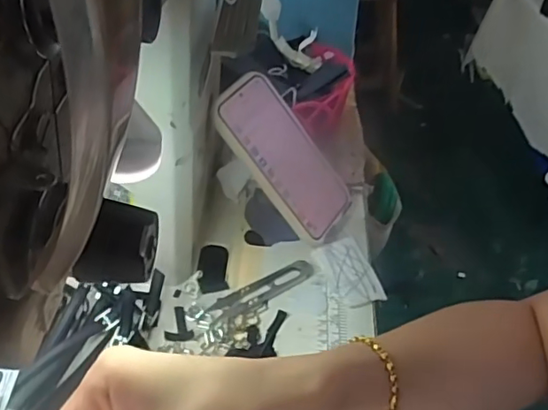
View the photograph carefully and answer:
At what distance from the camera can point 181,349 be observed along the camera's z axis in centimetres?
45.9

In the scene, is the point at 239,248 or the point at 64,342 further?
the point at 239,248

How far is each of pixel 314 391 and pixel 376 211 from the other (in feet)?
1.530

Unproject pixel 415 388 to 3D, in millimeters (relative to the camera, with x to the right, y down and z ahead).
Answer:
(70, 91, 276)

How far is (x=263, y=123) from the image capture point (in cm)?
51.1

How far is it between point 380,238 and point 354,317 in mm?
216

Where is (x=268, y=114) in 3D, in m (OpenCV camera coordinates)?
(-0.006, -0.085, 0.519)

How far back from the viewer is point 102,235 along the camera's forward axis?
5.30 inches

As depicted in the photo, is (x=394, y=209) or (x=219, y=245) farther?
(x=394, y=209)

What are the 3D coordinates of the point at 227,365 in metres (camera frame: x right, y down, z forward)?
(-0.019, 0.066, 0.227)

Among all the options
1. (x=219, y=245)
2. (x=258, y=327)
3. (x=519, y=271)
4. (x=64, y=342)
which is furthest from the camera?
(x=519, y=271)

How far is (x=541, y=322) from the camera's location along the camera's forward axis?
0.336 meters

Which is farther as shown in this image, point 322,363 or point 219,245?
point 219,245

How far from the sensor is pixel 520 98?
5.440 feet

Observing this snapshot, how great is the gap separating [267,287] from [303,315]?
0.042 m

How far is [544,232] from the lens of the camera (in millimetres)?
1566

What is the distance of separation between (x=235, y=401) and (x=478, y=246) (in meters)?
1.480

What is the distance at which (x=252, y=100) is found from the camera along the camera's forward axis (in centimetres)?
51.0

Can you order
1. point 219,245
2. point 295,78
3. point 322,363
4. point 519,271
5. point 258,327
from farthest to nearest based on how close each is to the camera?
point 519,271, point 295,78, point 219,245, point 258,327, point 322,363

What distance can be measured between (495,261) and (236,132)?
1225 mm

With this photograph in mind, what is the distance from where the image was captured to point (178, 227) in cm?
45.5

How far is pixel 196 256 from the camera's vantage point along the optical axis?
0.533 m

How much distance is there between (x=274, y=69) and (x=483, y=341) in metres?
0.407
